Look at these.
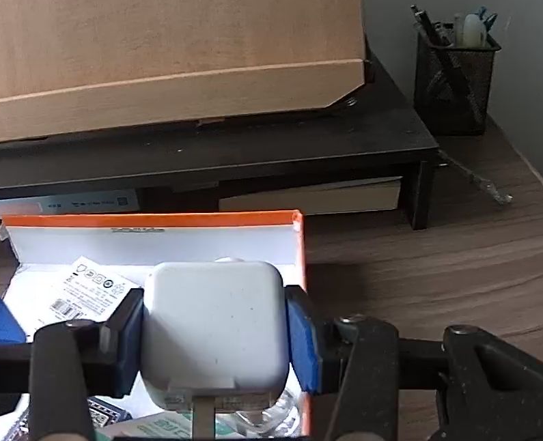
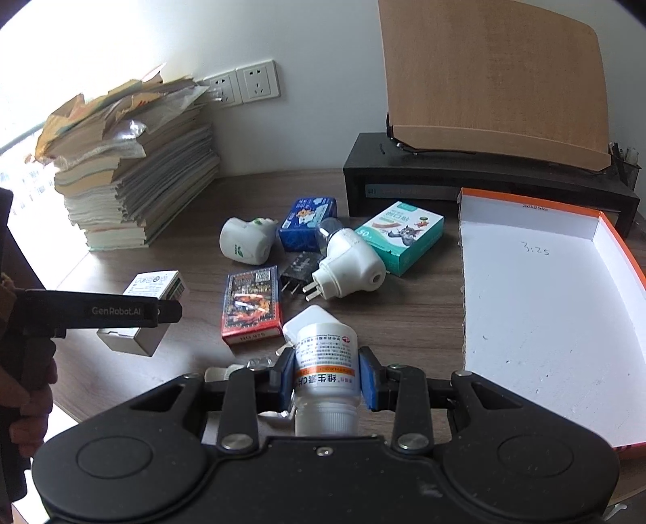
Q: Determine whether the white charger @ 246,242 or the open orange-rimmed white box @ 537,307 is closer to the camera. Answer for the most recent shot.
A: the open orange-rimmed white box
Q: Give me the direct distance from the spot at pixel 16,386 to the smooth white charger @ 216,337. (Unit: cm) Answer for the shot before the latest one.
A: approx. 5.0 centimeters
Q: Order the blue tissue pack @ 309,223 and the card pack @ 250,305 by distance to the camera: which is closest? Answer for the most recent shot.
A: the card pack
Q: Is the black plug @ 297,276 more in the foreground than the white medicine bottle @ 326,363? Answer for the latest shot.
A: no
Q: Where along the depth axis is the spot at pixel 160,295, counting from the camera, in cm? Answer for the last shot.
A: approx. 21.7 centimeters
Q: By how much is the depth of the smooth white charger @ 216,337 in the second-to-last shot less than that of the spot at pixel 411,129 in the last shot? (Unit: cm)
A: 25.4 centimeters
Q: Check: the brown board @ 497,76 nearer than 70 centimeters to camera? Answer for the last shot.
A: yes
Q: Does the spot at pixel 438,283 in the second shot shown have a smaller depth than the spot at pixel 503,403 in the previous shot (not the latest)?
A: no
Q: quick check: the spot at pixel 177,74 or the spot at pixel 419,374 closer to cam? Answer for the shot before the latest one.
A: the spot at pixel 419,374
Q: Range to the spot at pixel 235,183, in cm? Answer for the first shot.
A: approx. 38.5 centimeters
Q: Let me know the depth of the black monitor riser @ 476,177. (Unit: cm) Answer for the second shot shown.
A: approx. 33.8 centimeters
